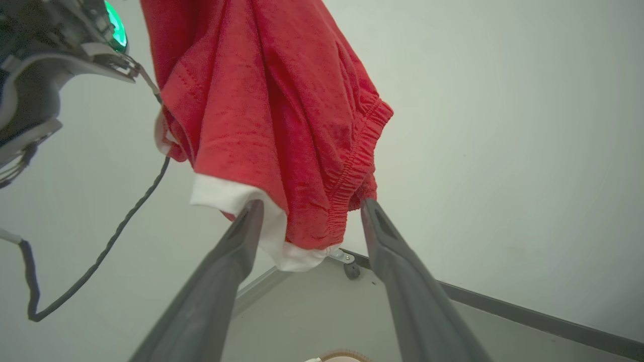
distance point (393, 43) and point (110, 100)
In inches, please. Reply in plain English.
The estimated distance from point (110, 100) to point (393, 43) is 23.9 inches.
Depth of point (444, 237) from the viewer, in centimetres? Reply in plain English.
Relative to the camera, point (444, 237) sits at a depth of 64.5 centimetres.
